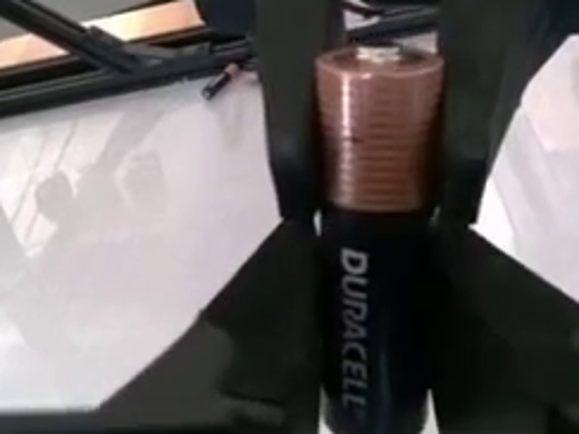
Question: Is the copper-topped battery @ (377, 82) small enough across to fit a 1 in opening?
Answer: Yes

